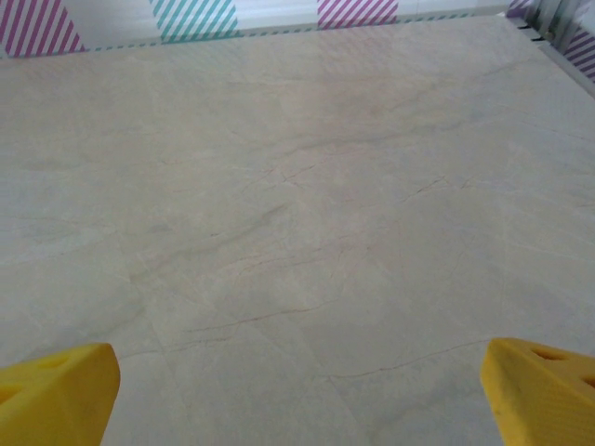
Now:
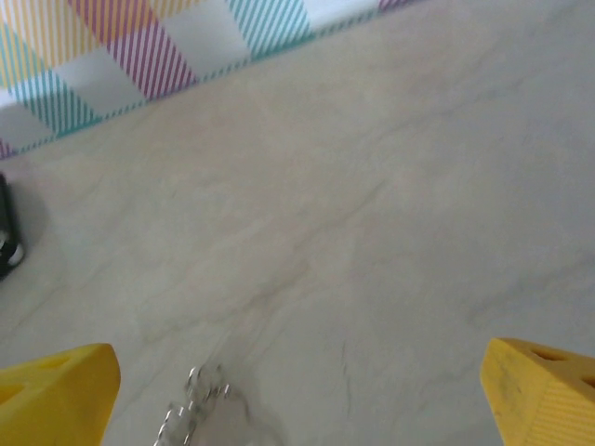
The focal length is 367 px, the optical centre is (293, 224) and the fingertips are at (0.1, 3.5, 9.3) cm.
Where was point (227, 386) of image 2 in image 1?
out of view
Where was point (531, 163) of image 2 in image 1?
[470, 214]
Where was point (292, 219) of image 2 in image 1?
[142, 236]
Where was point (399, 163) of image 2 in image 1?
[308, 185]
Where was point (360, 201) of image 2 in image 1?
[245, 225]
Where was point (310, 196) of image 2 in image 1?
[179, 208]
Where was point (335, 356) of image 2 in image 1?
out of view
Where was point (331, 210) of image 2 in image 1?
[202, 232]
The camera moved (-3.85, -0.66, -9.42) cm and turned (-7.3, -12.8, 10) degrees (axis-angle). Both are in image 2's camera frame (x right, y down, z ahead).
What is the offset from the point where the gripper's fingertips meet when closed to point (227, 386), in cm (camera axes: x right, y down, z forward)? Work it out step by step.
In image 1: out of view, so can't triangulate
Depth by eye ≈ 26.4 cm
Right of the camera = (x - centre x) × depth / focal length = (227 - 293) × 26.4 / 367 = -4.7 cm
Down from the camera = (y - centre y) × depth / focal length = (386 - 224) × 26.4 / 367 = 11.7 cm
From the fingertips = (right, down, depth) - fingertips = (-4.7, 11.7, 26.4) - (0.1, 3.5, 9.3) = (-4.8, 8.2, 17.1) cm
Between the fingers? no
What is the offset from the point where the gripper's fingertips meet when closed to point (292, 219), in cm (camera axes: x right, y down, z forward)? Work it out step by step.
In image 1: (142, 236)
Lens distortion: small
With the camera's turn undone = (142, 236) rotated by (7.3, 12.8, -10) degrees = (231, 207)
Parallax in x = 231 - 292 = -61 px
Pixels from centre = 231 - 293 = -62 px
Depth = (focal length × move right - pixels from centre × move ahead) / parallax = (367 × (-3.85) - (-62) × (-9.42)) / (-61) = (-1412.95 - 584.04) / (-61) = -1996.99 / (-61) = 32.7 cm
Right of the camera = (x - centre x) × depth / focal length = (292 - 293) × 32.7 / 367 = -0.1 cm
Down from the camera = (y - centre y) × depth / focal length = (219 - 224) × 32.7 / 367 = -0.4 cm
From the fingertips = (right, down, depth) - fingertips = (-0.1, -0.4, 32.7) - (0.1, 3.5, 9.3) = (-0.2, -3.9, 23.4) cm
Between the fingers? no
